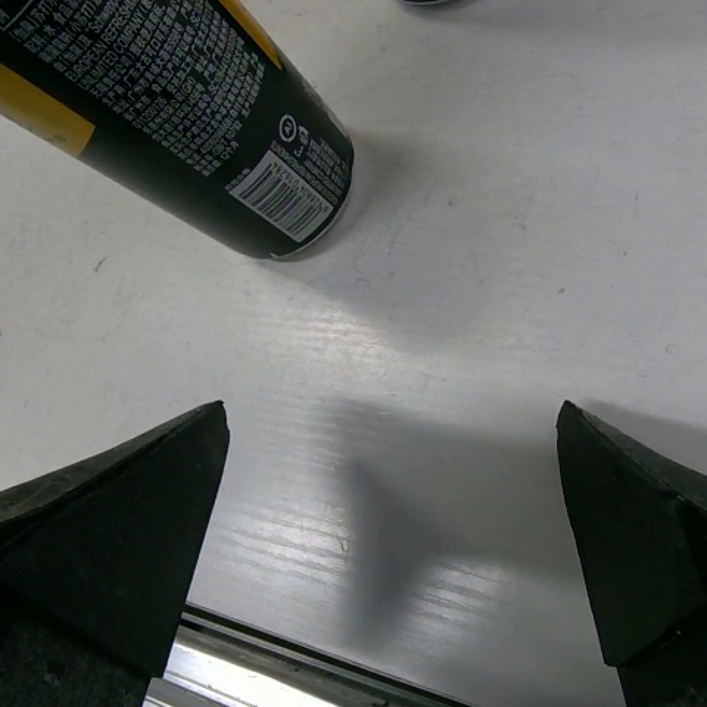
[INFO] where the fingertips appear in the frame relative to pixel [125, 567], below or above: Above.
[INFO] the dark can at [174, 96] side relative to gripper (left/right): Left.
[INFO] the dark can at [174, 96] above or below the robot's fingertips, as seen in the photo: Above.
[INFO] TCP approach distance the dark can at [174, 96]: 4.3cm.
